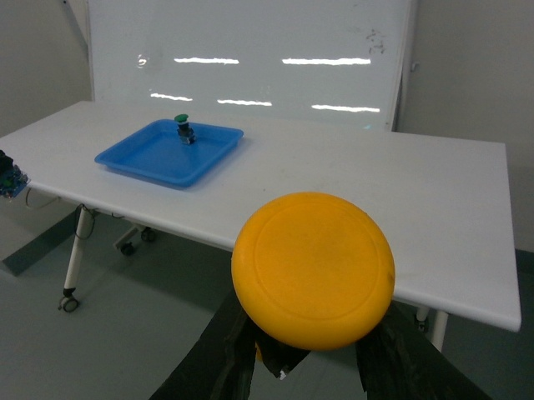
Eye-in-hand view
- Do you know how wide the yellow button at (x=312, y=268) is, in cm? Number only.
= 3.7
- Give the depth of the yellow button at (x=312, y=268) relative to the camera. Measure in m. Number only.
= 0.073
